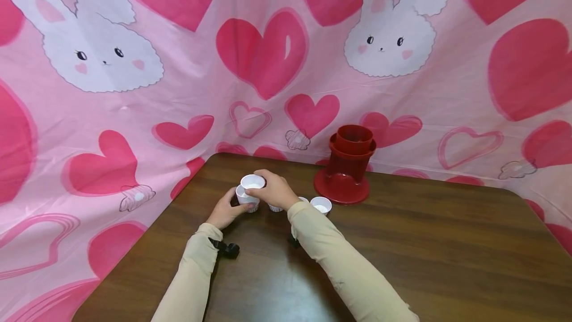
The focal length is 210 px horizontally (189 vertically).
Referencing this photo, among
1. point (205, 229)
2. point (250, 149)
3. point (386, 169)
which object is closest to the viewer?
point (205, 229)

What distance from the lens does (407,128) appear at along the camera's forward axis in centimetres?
55.0

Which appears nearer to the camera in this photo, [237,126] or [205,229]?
[205,229]

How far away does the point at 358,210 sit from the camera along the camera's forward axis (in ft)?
1.920

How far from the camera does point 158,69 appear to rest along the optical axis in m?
0.422

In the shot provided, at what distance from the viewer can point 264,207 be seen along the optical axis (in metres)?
0.604

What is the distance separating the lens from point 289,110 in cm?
61.5

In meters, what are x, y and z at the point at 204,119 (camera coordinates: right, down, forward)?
(-0.229, -0.123, 0.573)

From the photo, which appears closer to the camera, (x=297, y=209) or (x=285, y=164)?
(x=297, y=209)

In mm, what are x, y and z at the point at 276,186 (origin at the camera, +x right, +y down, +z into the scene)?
(-23, 62, 446)

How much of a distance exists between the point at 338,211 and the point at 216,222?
1.070 ft

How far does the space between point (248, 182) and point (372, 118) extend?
37.0cm

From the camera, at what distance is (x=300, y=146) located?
671 mm

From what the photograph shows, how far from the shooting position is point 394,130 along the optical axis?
0.560 meters

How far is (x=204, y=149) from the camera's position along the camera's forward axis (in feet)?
2.276

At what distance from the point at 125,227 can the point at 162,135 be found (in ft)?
0.856

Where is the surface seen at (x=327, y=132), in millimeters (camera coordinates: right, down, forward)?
(119, -91, 606)

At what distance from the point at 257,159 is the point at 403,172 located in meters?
0.503

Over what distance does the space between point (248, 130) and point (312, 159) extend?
0.242m

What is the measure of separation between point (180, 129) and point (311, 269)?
1.637 feet

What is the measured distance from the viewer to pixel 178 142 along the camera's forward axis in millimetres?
581

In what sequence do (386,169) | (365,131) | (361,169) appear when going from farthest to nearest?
(386,169) > (361,169) > (365,131)

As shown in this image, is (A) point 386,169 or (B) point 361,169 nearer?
(B) point 361,169
